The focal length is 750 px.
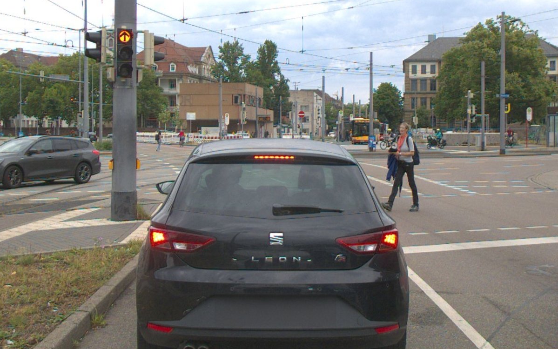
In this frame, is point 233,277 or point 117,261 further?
point 117,261

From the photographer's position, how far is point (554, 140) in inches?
2886

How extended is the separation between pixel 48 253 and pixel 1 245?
157cm

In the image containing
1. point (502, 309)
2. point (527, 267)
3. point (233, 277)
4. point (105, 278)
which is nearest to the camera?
point (233, 277)

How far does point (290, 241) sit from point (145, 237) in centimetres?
559

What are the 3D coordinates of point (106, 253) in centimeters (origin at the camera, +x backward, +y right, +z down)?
(-878, -201, 88)

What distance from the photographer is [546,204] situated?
59.7ft

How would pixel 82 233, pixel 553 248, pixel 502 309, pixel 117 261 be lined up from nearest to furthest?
pixel 502 309 < pixel 117 261 < pixel 553 248 < pixel 82 233

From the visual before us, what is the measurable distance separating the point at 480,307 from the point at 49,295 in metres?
3.78

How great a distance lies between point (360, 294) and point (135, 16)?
964 cm

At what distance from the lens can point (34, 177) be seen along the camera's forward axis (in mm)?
22315

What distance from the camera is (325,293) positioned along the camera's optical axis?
4.41m

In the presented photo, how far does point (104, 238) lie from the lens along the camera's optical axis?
1086cm

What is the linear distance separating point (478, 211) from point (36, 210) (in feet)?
30.3

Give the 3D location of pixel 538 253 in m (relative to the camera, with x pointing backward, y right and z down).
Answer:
(-10.28, 3.52, 1.02)

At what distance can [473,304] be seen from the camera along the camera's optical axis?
6989 mm

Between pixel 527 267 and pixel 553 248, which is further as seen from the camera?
pixel 553 248

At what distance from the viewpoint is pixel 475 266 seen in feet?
29.4

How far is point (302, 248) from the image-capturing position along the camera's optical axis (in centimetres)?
431

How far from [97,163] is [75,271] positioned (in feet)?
56.8

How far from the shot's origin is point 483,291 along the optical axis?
24.5ft

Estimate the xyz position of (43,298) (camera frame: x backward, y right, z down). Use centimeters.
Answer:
(-643, -200, 100)

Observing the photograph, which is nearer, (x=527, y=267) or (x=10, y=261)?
(x=10, y=261)
